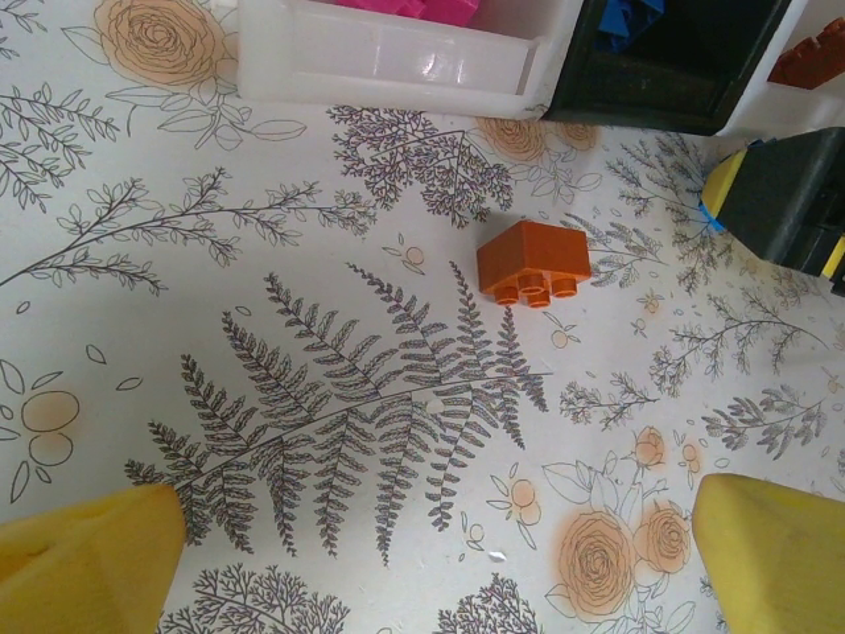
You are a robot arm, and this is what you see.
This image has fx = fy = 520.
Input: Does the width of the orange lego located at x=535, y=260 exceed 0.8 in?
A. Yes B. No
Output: A
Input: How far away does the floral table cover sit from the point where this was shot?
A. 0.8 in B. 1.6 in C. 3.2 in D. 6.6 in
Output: D
